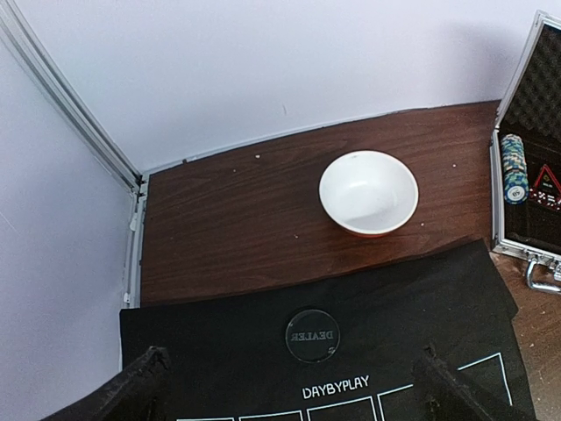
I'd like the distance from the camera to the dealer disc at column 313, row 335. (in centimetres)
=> 30.8 centimetres
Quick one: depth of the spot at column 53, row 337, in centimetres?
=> 25.0 centimetres
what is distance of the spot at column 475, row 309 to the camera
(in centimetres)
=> 28.1 centimetres
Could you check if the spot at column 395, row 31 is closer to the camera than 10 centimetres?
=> no
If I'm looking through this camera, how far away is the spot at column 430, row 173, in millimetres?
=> 397 millimetres
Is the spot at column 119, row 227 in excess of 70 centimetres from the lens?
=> no
